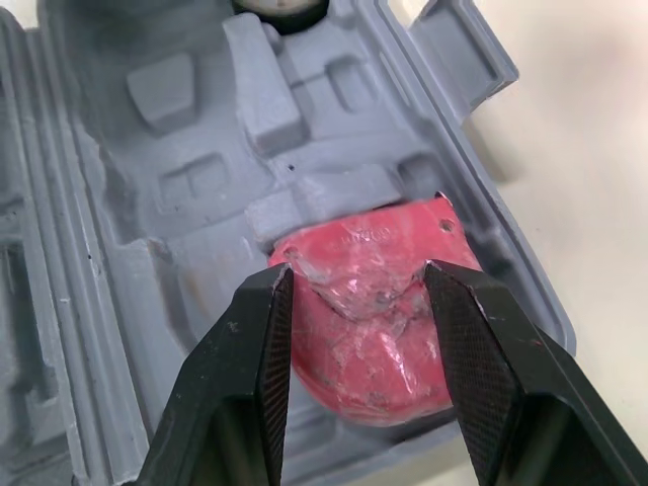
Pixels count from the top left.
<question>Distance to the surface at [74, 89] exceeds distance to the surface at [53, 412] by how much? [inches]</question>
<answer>1.4 inches.</answer>
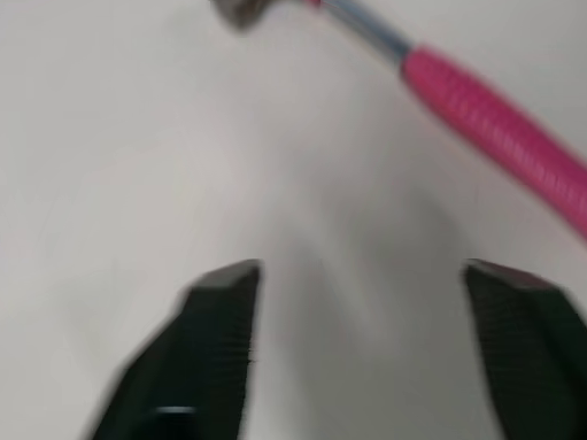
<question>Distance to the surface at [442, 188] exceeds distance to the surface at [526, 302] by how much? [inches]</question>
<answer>3.2 inches.</answer>
